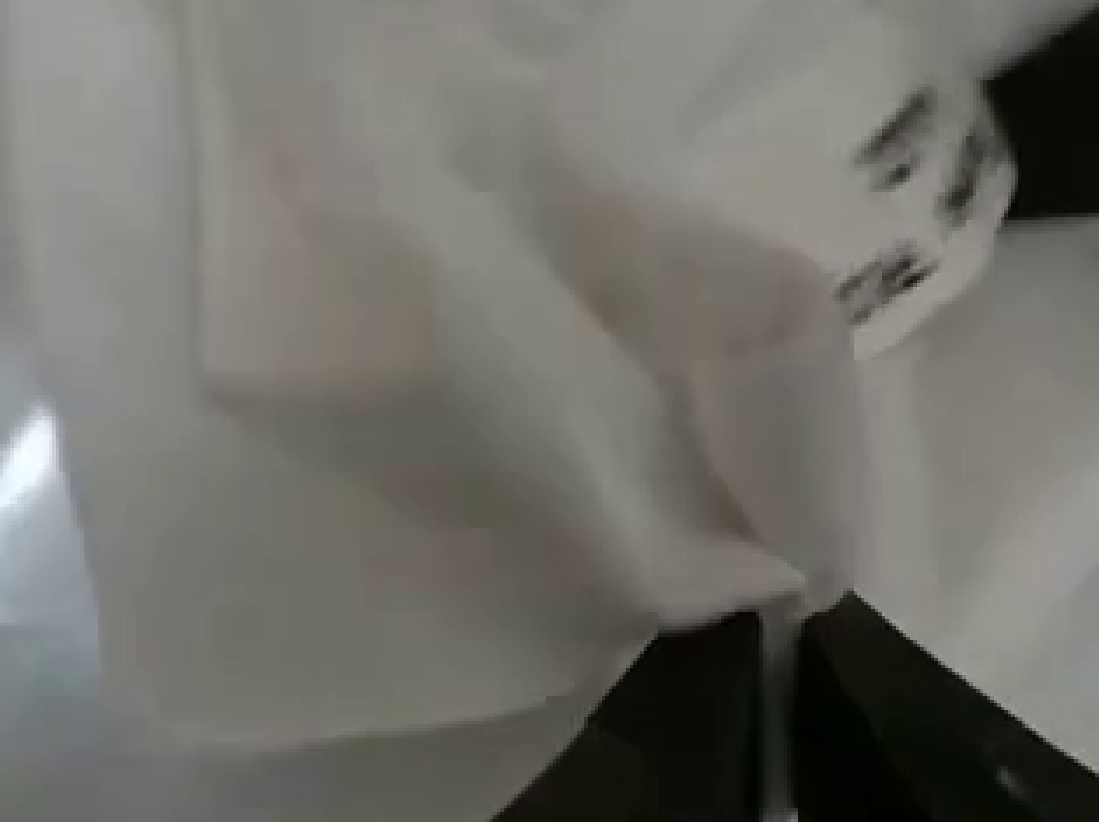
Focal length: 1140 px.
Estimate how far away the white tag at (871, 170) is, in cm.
17.1
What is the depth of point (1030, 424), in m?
0.185
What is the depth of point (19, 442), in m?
0.139
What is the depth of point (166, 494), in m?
0.140
